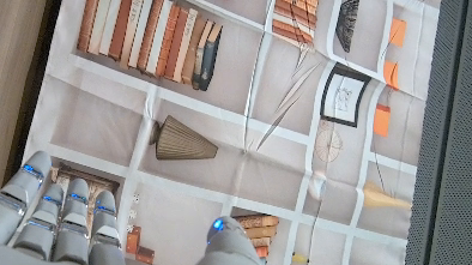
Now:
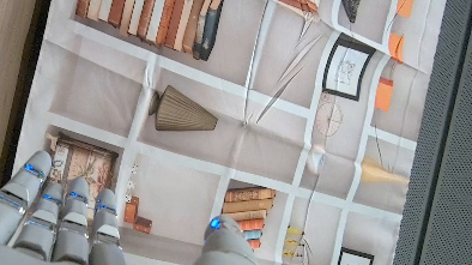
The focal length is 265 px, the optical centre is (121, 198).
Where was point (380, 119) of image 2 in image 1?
[379, 144]
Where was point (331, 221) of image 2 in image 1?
[336, 247]
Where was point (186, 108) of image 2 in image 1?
[185, 137]
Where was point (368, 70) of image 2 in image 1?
[365, 97]
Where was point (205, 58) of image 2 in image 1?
[204, 88]
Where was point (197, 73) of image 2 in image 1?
[196, 103]
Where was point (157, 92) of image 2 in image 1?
[157, 123]
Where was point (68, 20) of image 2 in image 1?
[70, 55]
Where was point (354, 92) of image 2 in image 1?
[351, 119]
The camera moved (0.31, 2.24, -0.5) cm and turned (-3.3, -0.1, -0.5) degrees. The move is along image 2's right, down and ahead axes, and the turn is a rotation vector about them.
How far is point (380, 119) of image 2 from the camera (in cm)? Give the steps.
Match in image 1: (379, 144)
Lens distortion: small, but non-square pixels can throw off triangulation
Depth ≈ 57.9 cm
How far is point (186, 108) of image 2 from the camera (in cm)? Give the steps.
Match in image 1: (185, 137)
Lens distortion: small, but non-square pixels can throw off triangulation
Depth ≈ 49.4 cm
